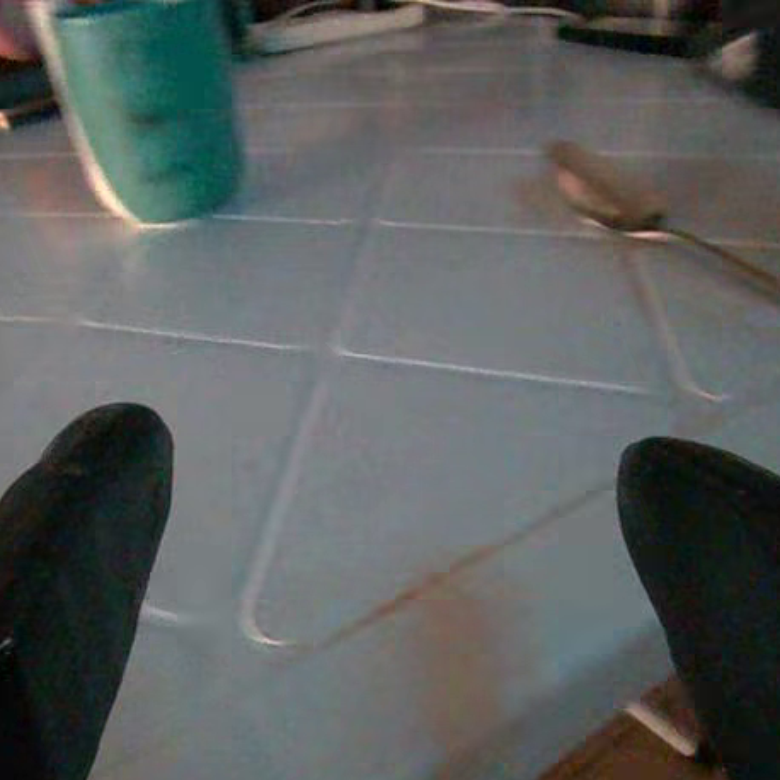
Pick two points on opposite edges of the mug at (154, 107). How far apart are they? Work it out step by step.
Actual size ~ 7.8 cm
Endpoints: (65, 116), (234, 100)
Size in the image = sqrt((234 - 65)**2 + (116 - 100)**2) = 170 px
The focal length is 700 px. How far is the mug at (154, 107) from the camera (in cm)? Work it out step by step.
Depth = focal length * actual size / size in the image = 700 * 7.8 / 170 = 32.1 cm
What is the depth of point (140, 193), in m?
0.321
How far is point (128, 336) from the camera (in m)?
0.261
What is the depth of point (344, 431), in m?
0.202
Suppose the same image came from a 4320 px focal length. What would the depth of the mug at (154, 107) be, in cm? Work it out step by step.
Depth = focal length * actual size / size in the image = 4320 * 7.8 / 170 = 198.2 cm
